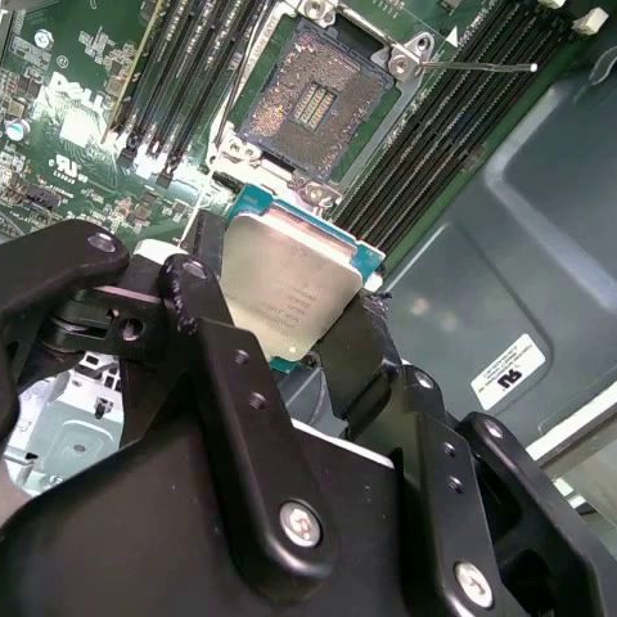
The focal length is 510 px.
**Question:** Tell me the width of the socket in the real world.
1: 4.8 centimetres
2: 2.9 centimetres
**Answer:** 1

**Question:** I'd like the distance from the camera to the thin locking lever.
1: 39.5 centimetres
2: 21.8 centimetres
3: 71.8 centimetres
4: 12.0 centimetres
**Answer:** 2

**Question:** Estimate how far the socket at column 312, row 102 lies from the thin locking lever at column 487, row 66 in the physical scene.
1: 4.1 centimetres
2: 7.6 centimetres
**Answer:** 2

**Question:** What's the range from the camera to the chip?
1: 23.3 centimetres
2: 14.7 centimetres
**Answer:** 2

